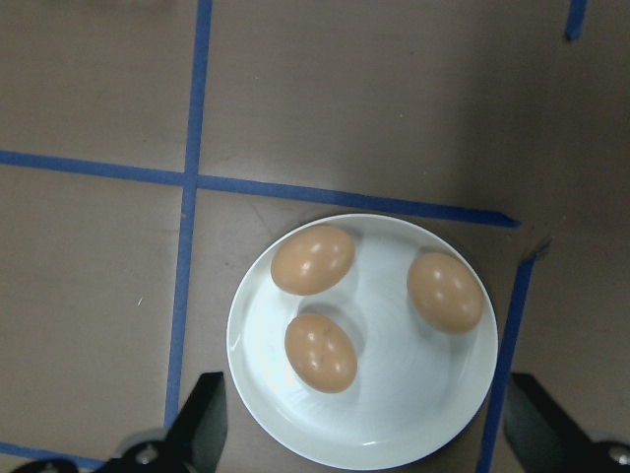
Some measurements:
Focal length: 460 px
Looking at the picture, what's the actual width of the brown egg seen at 311,261? Round it. Use a full sentence. -> The brown egg seen at 311,261 is approximately 6 centimetres in width.
Give the 3D distance separating the brown egg seen at 311,261 and the plate seen at 423,379. Round it. Use a full sentence. -> Between the brown egg seen at 311,261 and the plate seen at 423,379, the distance is 12 centimetres.
